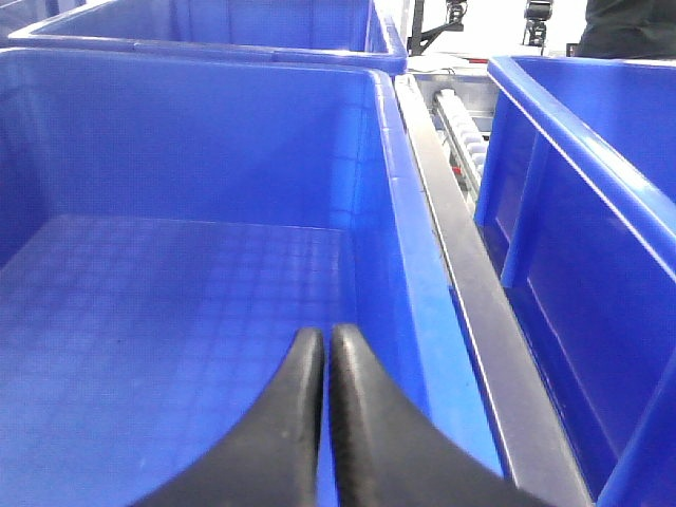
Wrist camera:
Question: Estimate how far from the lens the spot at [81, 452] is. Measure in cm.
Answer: The depth is 29 centimeters.

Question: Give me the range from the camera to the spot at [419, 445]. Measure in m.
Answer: Estimated at 0.07 meters.

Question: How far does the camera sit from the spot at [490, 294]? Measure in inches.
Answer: Close to 16 inches.

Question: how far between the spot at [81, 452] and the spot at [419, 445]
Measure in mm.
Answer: About 274 millimeters.

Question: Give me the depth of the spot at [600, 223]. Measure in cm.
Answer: Around 30 centimeters.

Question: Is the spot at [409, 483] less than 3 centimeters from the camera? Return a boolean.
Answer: False

